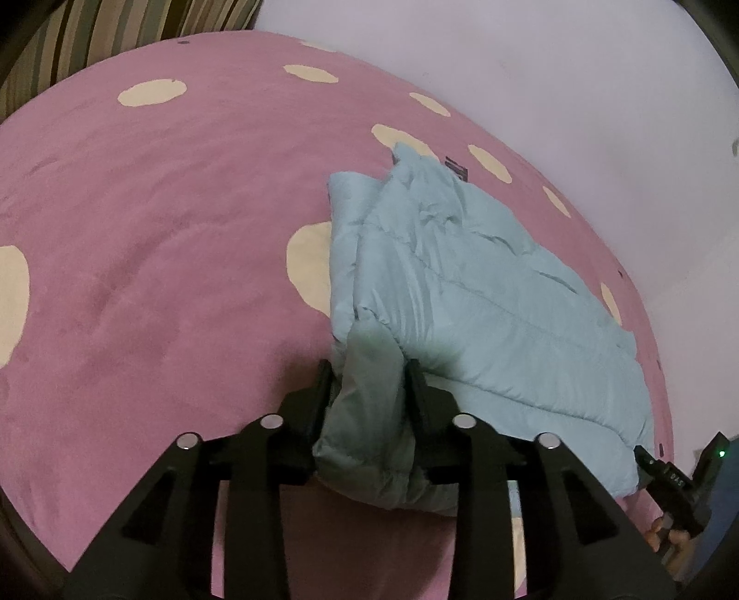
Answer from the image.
Q1. Locate a pink bedspread and estimate the distance from the camera (centimetres).
A1. (161, 230), 14.1 cm

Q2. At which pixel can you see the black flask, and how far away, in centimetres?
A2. The camera can't see the black flask from here.

Q3. How far is the spot at pixel (351, 310) from me, looking through this camera? (in centimetres) Use a full sentence.
A3. Relative to the camera, the spot at pixel (351, 310) sits at a depth of 14.2 cm.

Q4. Where in the image do you see the pale blue puffer jacket, and how far from the camera (in centimetres)?
A4. (485, 300), 17.2 cm

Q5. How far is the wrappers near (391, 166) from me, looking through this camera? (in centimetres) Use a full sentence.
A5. I can't see the wrappers here.

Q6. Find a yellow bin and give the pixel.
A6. The camera can't see the yellow bin from here.

